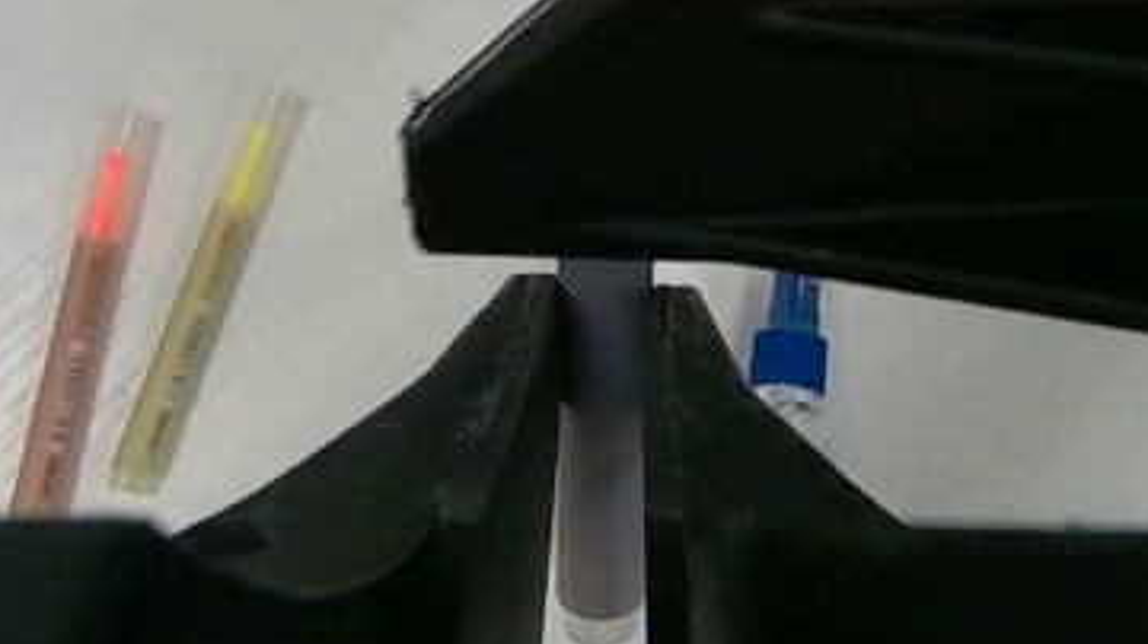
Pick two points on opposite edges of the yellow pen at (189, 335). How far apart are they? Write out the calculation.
True size: about 11.9 cm
Endpoints: (131, 489), (284, 90)
Size in pixels = sqrt((284 - 131)^2 + (489 - 90)^2) = 427 px
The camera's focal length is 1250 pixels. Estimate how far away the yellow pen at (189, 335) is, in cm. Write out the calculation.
Depth = focal length * true size / size in pixels = 1250 * 11.9 / 427 = 34.8 cm
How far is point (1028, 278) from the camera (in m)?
0.105
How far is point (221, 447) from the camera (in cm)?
33.9
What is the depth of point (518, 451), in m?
0.101
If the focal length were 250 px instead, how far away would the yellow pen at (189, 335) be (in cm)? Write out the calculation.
Depth = focal length * true size / size in pixels = 250 * 11.9 / 427 = 7.0 cm
